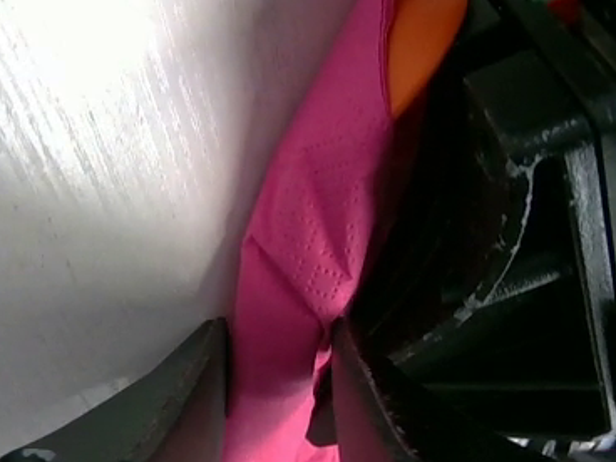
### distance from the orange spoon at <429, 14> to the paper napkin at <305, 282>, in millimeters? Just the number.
58

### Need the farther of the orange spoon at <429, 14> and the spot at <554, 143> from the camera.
orange spoon at <429, 14>

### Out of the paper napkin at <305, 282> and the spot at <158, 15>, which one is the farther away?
paper napkin at <305, 282>

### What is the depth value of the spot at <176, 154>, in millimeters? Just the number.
126

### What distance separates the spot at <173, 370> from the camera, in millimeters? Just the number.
108

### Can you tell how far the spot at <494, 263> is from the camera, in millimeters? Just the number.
117

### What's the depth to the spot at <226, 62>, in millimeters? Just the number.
128

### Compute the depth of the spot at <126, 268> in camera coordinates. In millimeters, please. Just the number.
126

